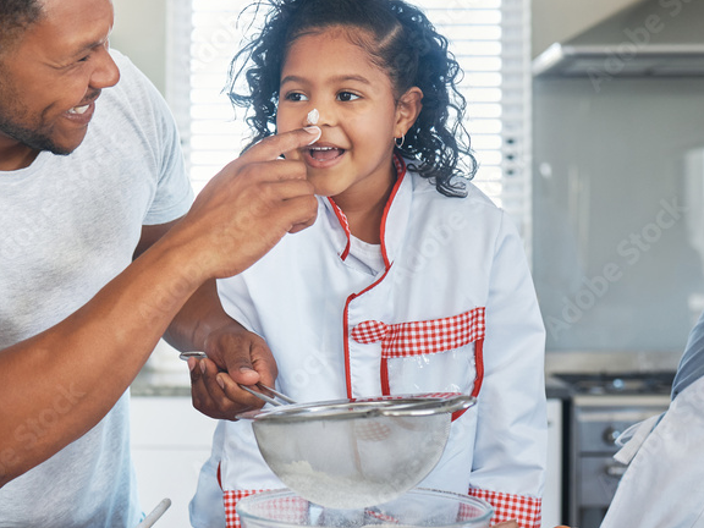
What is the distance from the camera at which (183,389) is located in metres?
2.84

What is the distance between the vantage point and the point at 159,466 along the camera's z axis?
112 inches

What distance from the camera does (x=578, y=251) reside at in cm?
347

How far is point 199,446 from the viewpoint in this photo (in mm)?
2853

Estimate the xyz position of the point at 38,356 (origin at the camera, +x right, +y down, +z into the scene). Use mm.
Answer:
(-338, 100, 1070)

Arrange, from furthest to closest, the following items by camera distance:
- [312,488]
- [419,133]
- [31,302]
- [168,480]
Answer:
[168,480] > [419,133] > [31,302] > [312,488]

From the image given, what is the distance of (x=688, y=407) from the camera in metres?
1.56

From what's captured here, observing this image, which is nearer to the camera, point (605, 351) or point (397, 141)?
point (397, 141)

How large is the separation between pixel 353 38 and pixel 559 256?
206 centimetres

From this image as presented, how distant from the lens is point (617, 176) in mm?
3474

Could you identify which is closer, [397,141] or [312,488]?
[312,488]

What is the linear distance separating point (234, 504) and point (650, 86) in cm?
260

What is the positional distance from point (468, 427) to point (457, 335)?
0.14m

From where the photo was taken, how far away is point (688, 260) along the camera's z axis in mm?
3478

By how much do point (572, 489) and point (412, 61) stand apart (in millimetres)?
1567

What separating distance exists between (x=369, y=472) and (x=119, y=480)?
70 centimetres

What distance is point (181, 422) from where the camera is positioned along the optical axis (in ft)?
9.38

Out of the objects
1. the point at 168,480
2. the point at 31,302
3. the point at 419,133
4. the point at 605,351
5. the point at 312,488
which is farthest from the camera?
the point at 605,351

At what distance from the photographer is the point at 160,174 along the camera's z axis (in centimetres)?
163

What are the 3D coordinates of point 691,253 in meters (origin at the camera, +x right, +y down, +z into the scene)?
(1.16, -0.03, 3.48)

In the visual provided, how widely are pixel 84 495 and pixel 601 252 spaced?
7.84 ft

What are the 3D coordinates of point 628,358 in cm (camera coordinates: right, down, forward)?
(94, 32, 345)

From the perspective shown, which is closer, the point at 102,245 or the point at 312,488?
the point at 312,488
